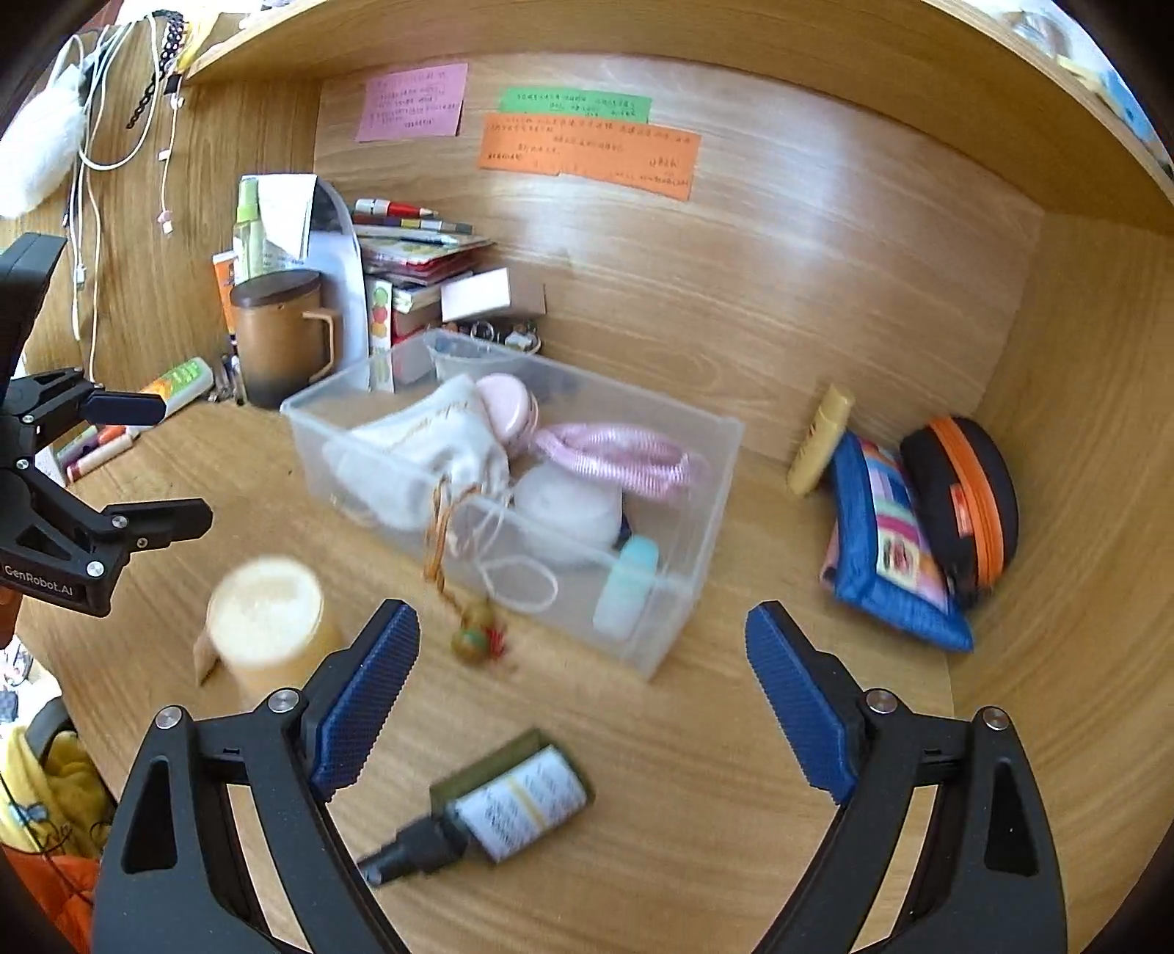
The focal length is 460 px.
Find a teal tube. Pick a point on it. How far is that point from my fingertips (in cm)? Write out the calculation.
Where the fingertips would meet: pixel (583, 613), depth ≈ 12.9 cm
Teal tube: pixel (628, 588), depth ≈ 18.6 cm
Forward = object depth - fingertip depth = 18.6 - 12.9 = 5.7 cm
Right of the fingertips ≈ 1.9 cm
Down from the fingertips ≈ 0.5 cm
Total distance = sqrt(forward^2 + right^2 + down^2) = sqrt(5.7^2 + 1.9^2 + 0.5^2) = 6.0 cm
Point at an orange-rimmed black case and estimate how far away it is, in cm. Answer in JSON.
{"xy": [969, 500], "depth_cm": 21.4}
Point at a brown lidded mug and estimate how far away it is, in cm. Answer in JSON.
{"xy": [283, 335], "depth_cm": 31.4}
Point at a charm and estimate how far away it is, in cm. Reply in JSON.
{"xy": [478, 639], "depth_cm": 20.7}
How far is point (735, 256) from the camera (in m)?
0.332
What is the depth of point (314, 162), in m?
0.393
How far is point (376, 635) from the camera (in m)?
0.088
